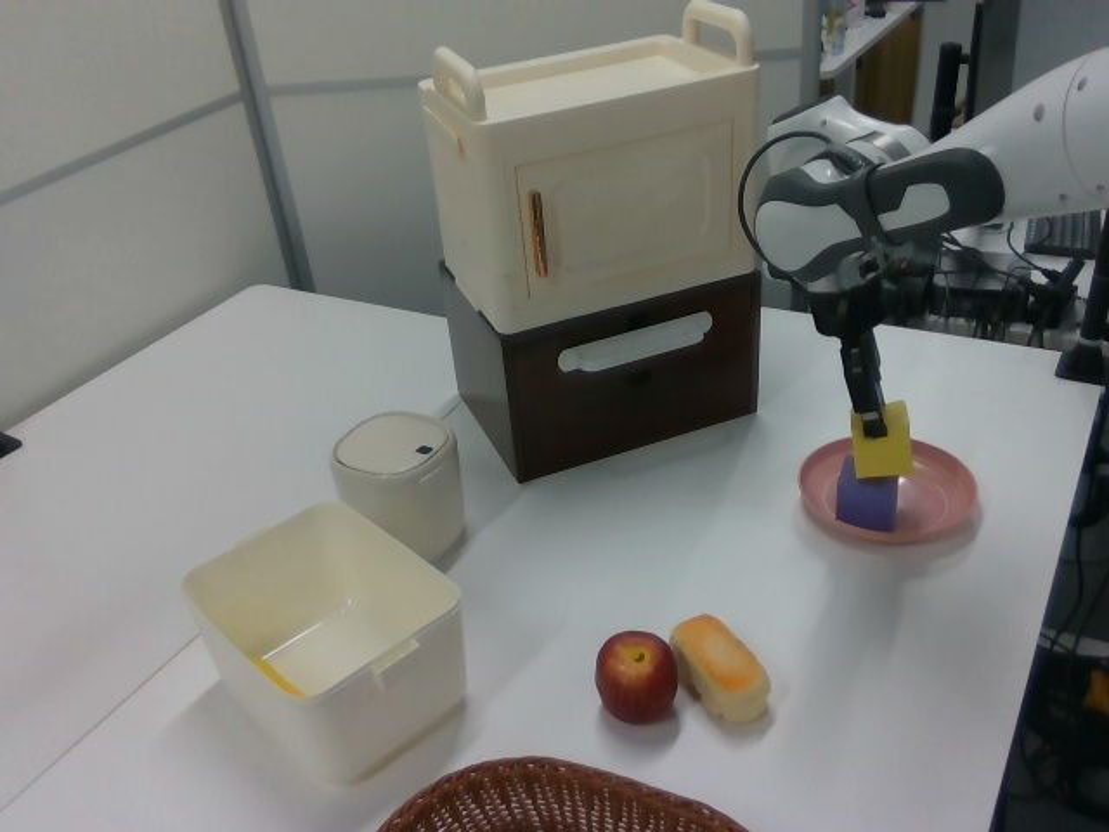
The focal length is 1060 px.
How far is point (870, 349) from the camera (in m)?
1.103
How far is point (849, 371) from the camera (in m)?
1.071
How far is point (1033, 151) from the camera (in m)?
0.740
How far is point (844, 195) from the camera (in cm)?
86.1
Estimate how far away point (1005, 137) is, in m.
0.752
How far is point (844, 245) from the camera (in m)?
0.886
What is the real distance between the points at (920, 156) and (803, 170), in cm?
14.0
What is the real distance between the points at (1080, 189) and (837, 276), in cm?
32.8
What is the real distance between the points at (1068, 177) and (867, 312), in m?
0.348
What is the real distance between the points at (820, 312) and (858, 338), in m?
0.047
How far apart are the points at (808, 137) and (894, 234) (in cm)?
20.0
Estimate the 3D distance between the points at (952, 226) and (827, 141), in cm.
22.8
